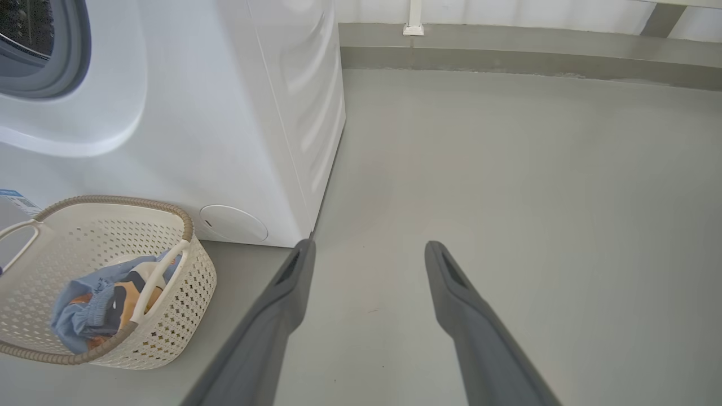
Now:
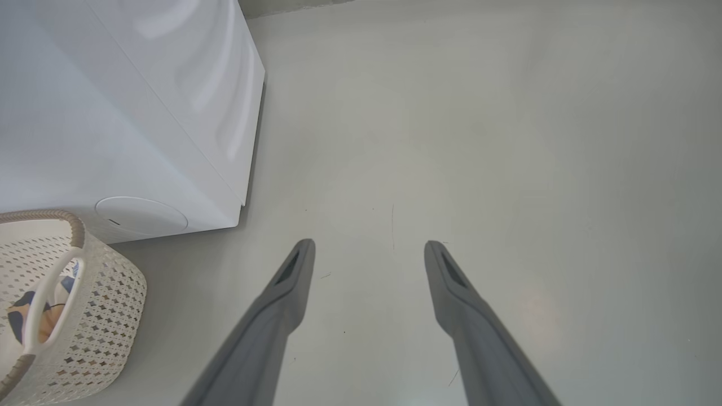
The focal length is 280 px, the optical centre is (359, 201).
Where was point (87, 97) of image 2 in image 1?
[247, 135]
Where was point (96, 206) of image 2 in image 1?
[202, 208]
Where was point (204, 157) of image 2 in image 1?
[299, 188]
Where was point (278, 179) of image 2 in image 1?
[343, 214]
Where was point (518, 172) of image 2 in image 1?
[566, 257]
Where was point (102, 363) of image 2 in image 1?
[172, 343]
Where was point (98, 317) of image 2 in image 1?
[182, 302]
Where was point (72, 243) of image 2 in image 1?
[183, 237]
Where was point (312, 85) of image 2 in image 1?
[384, 137]
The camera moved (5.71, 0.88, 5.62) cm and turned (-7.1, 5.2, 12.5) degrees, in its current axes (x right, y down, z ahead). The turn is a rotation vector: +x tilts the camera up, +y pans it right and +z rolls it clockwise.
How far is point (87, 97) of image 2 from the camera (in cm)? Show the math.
Same point in image 1: (247, 135)
Lens distortion: too large to triangulate
Estimated depth ≈ 20.8 cm
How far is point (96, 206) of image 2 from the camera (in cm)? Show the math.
Same point in image 1: (202, 208)
Lens distortion: too large to triangulate
Estimated depth ≈ 32.5 cm
